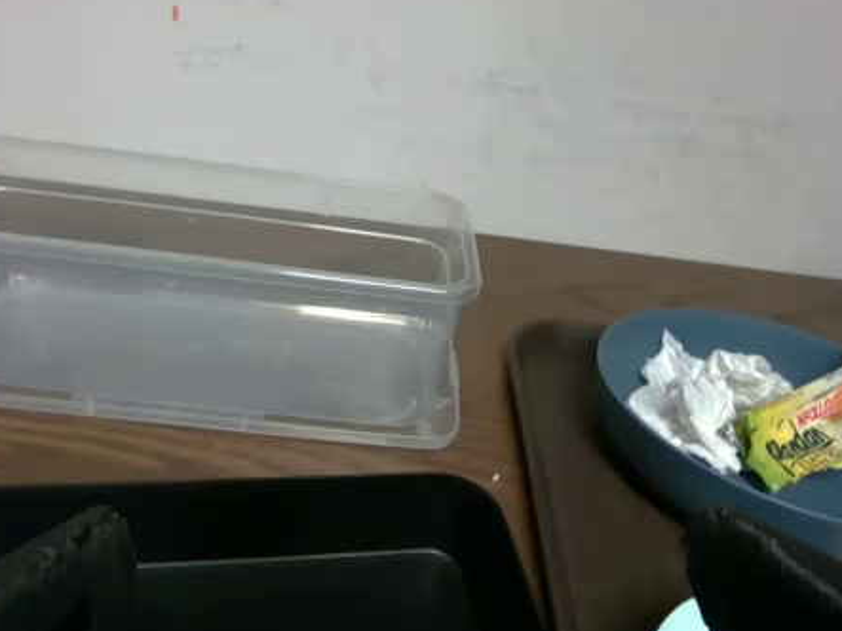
(1) displacement to the black tray at (173, 565), fingertip origin, gripper axes
Use mm. Count right and down and forward as positive.
Solution: [-101, 143, 123]
